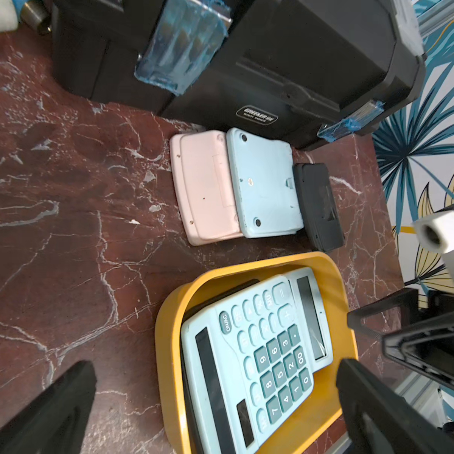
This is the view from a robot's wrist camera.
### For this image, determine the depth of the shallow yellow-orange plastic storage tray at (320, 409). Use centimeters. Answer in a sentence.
The shallow yellow-orange plastic storage tray sits about 27.3 centimeters away.

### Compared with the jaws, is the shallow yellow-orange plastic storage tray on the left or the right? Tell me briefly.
right

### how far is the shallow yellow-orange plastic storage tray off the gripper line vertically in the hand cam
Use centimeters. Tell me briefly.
20.0 centimeters down in the tool frame.

